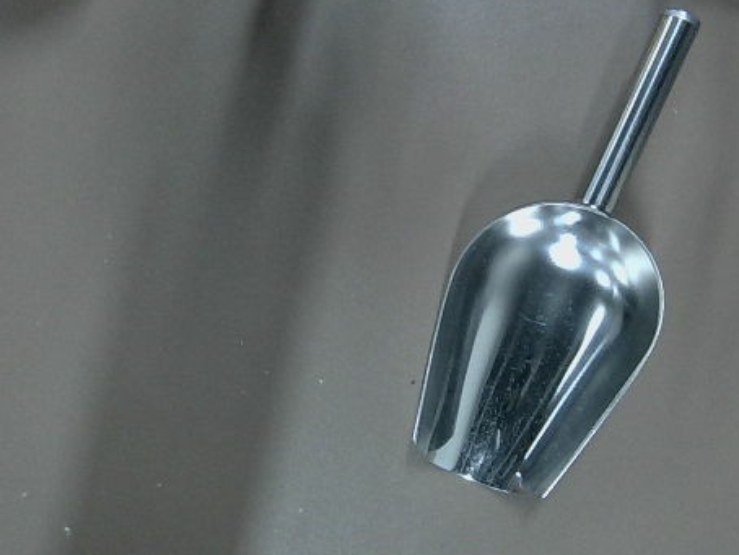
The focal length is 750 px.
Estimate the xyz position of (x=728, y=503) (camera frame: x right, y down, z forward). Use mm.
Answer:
(182, 115, 374)

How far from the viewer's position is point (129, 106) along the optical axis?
0.377 meters

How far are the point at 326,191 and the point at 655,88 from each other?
162mm

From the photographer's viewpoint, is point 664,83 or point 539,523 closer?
point 664,83

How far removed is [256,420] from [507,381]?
0.409 feet

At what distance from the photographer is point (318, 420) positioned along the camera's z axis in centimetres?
38.0

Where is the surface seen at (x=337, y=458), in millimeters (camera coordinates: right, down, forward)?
(-15, 89, 380)

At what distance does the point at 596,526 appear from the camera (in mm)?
377

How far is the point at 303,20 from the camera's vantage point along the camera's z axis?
1.222ft

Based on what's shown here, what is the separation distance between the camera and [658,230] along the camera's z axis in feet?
1.219

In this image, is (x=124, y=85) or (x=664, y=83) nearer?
(x=664, y=83)

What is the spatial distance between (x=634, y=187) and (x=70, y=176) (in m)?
0.280

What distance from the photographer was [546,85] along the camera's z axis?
0.369 metres

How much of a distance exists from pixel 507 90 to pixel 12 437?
0.296 m

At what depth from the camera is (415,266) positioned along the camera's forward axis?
376mm

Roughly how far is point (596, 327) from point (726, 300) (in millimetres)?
82

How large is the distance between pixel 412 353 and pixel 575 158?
128 millimetres

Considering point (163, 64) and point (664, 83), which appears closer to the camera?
point (664, 83)

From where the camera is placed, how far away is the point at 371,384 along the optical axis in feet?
1.241

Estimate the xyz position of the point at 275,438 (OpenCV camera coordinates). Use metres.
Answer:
(-0.046, 0.079, 0.381)

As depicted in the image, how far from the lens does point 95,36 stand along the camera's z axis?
0.376m
